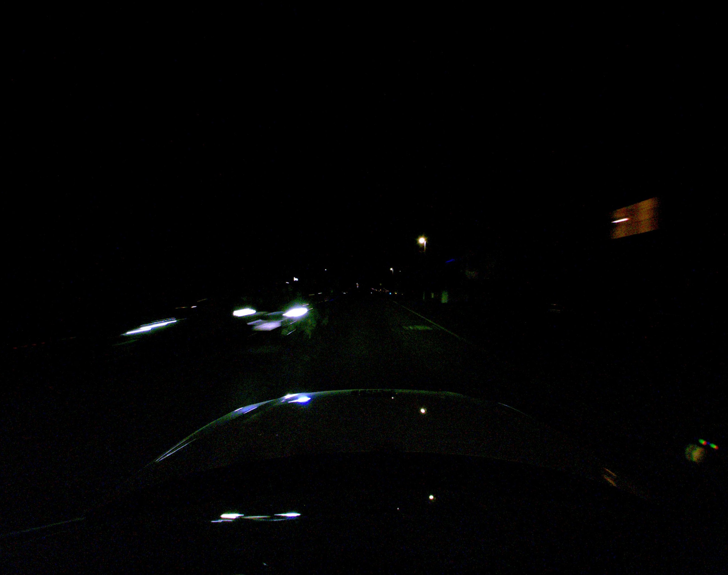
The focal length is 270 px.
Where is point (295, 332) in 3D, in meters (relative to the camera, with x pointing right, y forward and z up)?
(-2.13, 7.83, -1.33)

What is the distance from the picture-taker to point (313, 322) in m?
8.37

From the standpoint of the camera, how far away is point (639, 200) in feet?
32.4

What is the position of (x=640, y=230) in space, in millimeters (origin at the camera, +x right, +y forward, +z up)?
(9851, 9898, 1974)

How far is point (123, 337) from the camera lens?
5.15m

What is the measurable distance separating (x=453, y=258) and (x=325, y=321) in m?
21.2

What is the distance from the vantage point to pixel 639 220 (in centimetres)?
989

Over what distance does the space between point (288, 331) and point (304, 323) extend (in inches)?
20.3

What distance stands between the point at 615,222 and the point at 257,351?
15842 mm

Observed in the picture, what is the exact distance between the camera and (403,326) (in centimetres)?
1025

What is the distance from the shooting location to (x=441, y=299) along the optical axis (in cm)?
2616

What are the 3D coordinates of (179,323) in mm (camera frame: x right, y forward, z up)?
(-4596, 6585, -890)

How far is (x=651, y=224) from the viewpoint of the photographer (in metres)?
9.52

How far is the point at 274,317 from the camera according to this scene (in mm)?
7564

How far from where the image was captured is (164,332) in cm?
610
